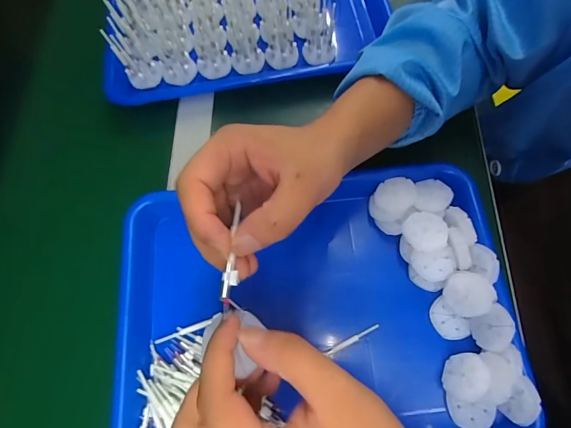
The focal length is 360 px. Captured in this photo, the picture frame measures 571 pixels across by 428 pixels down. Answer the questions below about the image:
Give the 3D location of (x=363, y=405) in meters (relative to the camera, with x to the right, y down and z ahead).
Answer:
(0.043, 0.104, 0.192)

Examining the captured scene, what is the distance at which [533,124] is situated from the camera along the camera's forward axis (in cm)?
32.0

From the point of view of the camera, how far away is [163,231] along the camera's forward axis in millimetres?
365

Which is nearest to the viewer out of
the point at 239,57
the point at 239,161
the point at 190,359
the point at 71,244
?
the point at 239,161

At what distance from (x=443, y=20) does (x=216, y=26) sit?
25.9 cm

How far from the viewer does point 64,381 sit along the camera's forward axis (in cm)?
68.5

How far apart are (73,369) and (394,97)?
750 mm

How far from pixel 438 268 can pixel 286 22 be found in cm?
32.8

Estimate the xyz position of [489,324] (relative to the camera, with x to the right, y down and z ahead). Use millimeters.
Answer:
(168, 91, 285)

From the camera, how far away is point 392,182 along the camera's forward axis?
0.34 metres

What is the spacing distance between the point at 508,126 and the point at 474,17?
4.78 inches

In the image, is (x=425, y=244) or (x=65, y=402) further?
(x=65, y=402)

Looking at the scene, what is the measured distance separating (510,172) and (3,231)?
0.82m

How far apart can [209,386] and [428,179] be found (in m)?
0.27

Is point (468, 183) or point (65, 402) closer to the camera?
point (468, 183)

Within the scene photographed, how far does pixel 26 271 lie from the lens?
0.70 metres

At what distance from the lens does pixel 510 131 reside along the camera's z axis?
359 mm

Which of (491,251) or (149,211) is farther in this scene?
(149,211)

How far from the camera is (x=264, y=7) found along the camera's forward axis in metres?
0.44

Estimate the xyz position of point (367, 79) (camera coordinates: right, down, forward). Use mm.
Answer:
(68, -112, 292)

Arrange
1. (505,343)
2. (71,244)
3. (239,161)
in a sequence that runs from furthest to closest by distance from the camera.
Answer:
(71,244), (505,343), (239,161)

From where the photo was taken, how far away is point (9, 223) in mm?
688

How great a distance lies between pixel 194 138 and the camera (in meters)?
0.42
